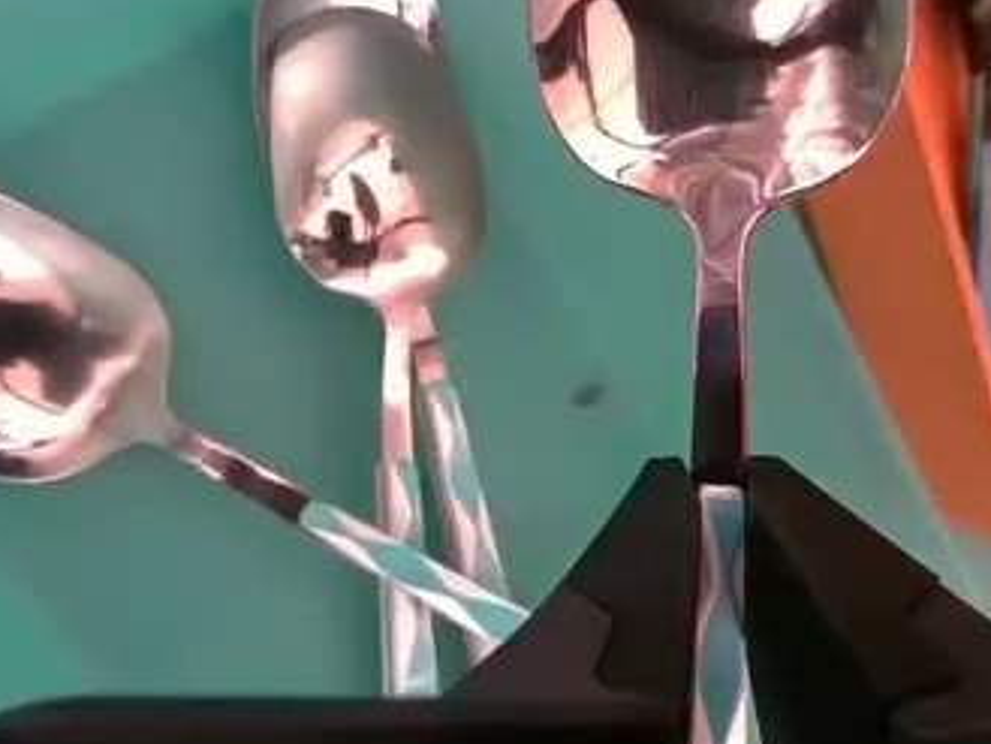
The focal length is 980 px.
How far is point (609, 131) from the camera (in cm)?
10.5
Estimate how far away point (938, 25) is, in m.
0.262
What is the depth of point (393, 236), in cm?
16.6
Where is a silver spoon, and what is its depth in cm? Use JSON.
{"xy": [359, 112], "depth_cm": 15.8}
